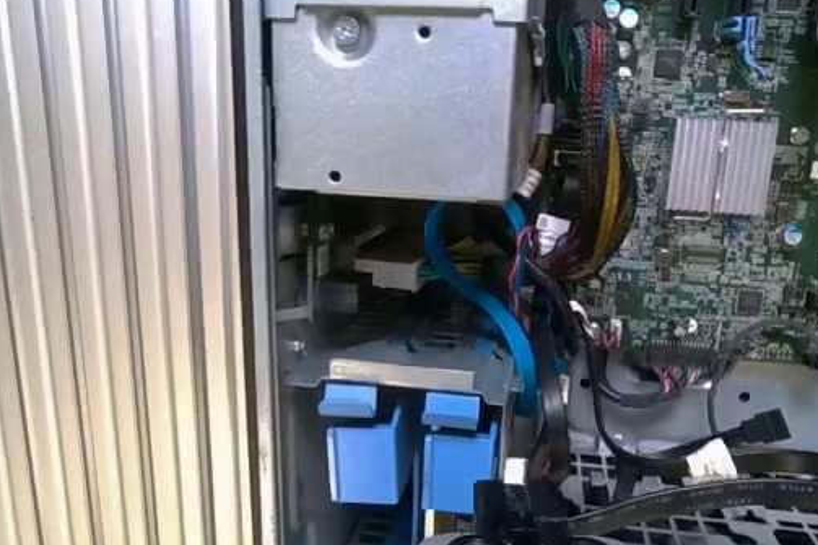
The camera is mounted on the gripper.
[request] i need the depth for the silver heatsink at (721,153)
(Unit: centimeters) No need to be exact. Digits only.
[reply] 28
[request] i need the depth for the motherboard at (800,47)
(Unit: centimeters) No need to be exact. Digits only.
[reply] 27
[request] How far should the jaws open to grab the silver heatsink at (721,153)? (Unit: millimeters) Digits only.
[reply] 42
